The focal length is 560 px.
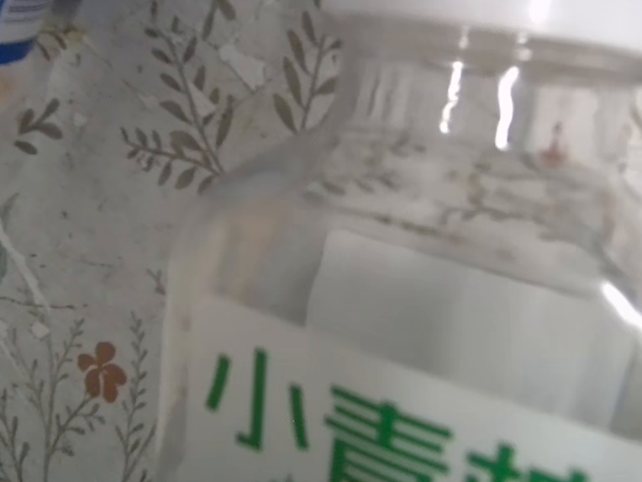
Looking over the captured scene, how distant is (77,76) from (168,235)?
0.037 meters

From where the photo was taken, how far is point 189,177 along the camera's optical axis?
115mm

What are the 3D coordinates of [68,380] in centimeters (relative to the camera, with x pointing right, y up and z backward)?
(-6.1, -3.2, -14.1)

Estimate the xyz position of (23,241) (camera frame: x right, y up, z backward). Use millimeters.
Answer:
(-70, 0, -136)

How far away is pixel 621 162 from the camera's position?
8.5 cm

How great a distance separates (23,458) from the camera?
15.4 cm

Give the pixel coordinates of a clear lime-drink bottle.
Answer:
[426,377]

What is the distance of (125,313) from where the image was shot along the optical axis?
0.129 m

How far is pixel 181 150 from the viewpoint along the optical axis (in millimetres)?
114

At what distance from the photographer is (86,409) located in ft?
0.464

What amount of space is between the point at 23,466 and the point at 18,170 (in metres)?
0.075

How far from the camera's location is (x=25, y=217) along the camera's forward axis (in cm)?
13.4

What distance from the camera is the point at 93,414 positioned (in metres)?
0.141
